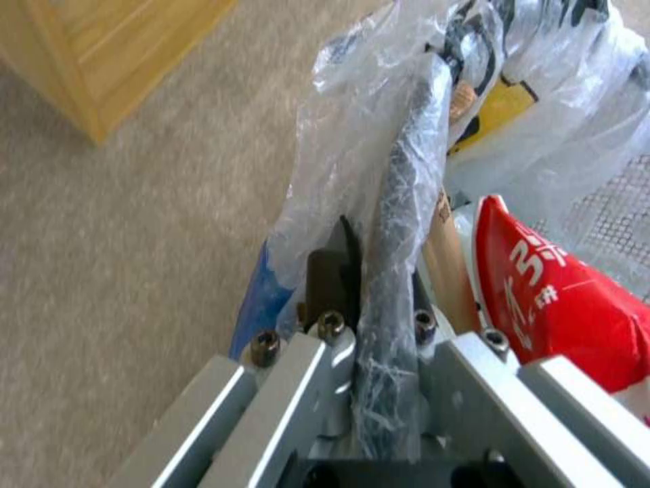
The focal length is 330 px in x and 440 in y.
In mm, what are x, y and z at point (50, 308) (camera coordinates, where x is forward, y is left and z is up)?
(331, 275, -46)

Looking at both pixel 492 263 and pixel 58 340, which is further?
pixel 58 340

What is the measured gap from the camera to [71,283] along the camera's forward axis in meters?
0.343

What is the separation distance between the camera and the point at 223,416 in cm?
7.6

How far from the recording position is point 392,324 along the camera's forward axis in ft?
0.312

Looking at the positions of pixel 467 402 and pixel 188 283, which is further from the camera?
pixel 188 283

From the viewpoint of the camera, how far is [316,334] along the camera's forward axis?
0.325 feet

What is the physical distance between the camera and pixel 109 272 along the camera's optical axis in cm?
35.4

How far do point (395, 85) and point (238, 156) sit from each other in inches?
13.63

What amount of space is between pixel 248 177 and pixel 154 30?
17.0 centimetres

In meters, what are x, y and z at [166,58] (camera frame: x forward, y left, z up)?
(0.431, 0.206, 0.185)

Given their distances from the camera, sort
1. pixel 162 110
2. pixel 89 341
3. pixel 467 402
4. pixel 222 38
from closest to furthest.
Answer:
1. pixel 467 402
2. pixel 89 341
3. pixel 162 110
4. pixel 222 38

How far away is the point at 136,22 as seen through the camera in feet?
1.223

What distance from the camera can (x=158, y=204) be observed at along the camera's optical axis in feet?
1.281

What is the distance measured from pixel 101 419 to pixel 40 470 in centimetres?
5.1

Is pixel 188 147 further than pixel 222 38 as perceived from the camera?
No

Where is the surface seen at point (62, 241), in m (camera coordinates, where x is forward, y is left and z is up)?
(0.355, 0.282, 0.004)

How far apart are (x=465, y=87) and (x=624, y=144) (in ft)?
0.349

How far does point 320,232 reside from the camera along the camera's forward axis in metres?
0.143

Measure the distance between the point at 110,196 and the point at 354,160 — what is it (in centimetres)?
36.0

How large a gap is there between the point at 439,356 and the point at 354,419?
0.027 meters

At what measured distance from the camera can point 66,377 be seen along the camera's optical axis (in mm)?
316

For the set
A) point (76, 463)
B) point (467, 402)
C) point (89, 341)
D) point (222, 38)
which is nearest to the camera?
point (467, 402)
